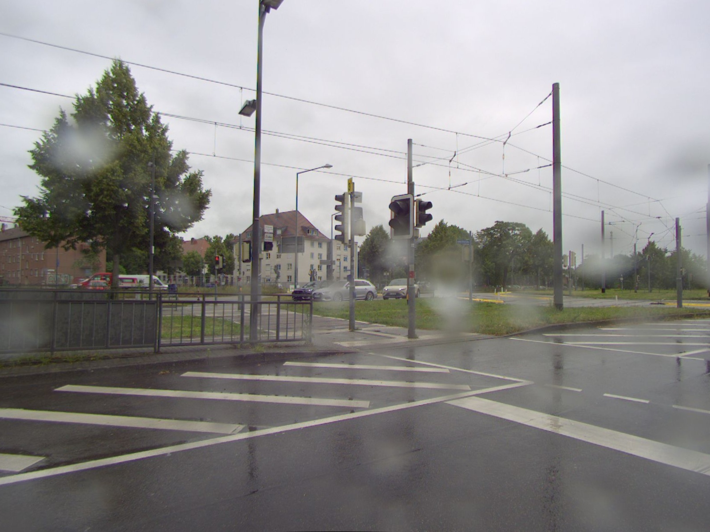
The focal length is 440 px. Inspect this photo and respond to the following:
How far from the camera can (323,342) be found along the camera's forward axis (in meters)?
8.53

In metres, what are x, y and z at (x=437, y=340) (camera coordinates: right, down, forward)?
(1.76, 1.53, 9.37)

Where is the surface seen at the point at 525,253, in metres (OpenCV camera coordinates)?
(31.07, -2.13, 81.22)

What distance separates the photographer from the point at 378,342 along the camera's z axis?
29.3 feet

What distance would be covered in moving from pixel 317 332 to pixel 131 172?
774 inches

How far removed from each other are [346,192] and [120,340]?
7.32 meters

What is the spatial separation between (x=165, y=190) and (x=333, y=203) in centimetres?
1977

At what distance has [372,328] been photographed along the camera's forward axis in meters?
11.5

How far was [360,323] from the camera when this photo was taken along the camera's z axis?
12.7m

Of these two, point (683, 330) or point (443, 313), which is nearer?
point (683, 330)

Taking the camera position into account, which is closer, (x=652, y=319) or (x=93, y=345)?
(x=93, y=345)

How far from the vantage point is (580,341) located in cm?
932

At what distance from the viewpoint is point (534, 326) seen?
11.4 metres

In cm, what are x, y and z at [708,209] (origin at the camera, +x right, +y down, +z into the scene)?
(2365, -361, 3025)

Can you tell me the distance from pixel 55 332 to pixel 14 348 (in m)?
0.51

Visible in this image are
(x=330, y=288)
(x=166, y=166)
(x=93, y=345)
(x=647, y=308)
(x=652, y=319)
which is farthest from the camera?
(x=166, y=166)

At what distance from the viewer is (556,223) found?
55.9ft

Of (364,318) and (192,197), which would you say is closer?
(364,318)

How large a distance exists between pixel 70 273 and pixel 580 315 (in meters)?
81.9

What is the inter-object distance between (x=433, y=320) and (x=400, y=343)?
4045 mm

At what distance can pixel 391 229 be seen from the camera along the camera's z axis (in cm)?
1019

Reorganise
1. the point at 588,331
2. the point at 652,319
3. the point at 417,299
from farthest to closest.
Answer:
the point at 417,299 > the point at 652,319 > the point at 588,331

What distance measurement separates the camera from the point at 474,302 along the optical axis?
22629 millimetres
